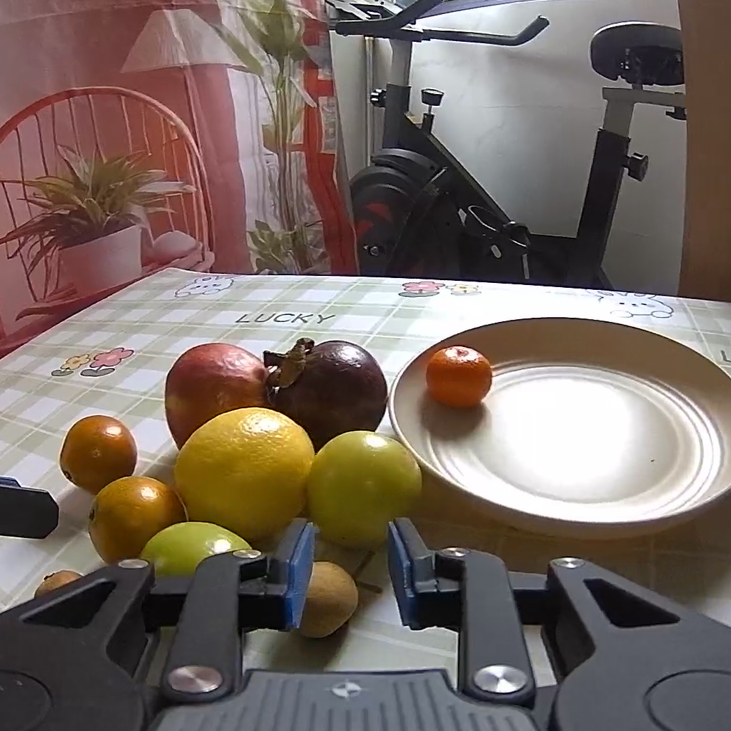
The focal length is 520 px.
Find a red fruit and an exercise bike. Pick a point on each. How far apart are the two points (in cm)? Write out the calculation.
Red fruit: pixel (217, 378), depth ~ 25.2 cm
Exercise bike: pixel (426, 217), depth ~ 120.1 cm
Difference across the image ~ 50.7 cm
Depth difference = 120.1 - 25.2 = 94.9 cm
Total distance = sqrt(difference across the image**2 + depth difference**2) = sqrt(50.7**2 + 94.9**2) = 107.6 cm
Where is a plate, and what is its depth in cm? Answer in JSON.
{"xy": [603, 431], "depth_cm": 25.2}
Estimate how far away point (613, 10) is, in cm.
83.2
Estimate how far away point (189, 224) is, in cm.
83.2
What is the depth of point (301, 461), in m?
0.215
